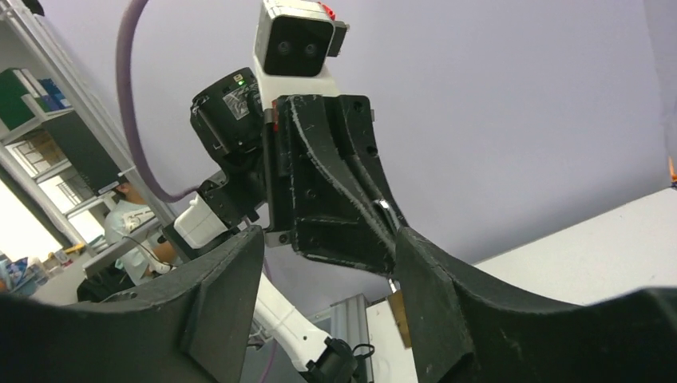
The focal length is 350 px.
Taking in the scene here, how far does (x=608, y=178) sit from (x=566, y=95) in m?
0.226

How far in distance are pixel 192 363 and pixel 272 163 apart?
6.16 inches

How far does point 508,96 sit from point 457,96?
0.103 m

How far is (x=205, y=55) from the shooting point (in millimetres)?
650

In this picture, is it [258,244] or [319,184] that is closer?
[258,244]

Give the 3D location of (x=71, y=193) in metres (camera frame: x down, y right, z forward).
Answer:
(0.018, -1.917, 2.482)

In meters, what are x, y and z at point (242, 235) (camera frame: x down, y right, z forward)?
(0.016, -0.034, 0.127)

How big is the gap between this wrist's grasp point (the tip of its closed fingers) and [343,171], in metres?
0.051

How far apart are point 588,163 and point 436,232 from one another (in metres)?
0.358

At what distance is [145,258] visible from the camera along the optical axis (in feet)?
4.572

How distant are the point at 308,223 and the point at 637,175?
0.873m

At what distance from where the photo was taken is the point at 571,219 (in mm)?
795

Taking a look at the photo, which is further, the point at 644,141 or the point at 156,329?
the point at 644,141

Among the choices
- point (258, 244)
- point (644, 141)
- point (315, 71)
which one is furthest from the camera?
point (644, 141)

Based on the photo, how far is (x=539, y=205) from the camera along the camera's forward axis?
78.1cm

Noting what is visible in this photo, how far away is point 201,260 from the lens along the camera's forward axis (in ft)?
0.337

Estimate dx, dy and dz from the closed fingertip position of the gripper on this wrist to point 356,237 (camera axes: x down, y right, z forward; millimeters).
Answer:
(7, 14, 39)

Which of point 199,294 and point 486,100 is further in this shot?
point 486,100

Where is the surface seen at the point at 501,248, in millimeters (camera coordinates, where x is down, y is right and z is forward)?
(137, 395, 823)

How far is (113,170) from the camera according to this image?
841 millimetres

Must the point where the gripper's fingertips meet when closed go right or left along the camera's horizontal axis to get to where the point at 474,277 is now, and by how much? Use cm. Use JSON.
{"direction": "right", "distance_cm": 3.9}

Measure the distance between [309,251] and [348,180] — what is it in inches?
2.04

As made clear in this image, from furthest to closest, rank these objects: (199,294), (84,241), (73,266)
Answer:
1. (84,241)
2. (73,266)
3. (199,294)

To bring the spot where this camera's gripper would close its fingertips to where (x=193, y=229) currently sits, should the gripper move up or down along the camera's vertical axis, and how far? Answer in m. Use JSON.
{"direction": "down", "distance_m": 0.035}

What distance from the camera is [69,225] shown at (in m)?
2.490

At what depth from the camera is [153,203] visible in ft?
2.424

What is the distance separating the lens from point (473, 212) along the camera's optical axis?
788 mm
